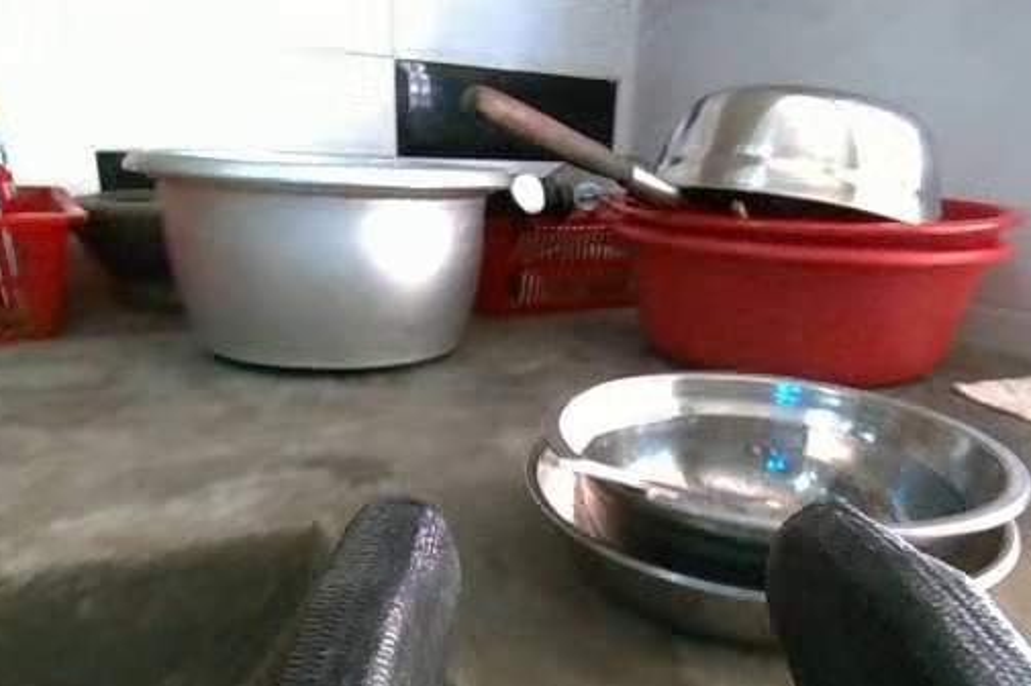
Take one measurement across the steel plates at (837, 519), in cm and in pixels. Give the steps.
Actual size ≈ 15.6 cm
Edge pixels: (530, 484), (1019, 540)
Apparent size = √((1019 - 530)² + (540 - 484)²) = 492 px
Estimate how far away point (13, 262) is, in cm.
53.4
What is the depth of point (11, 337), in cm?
55.6
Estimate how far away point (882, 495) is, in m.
0.305
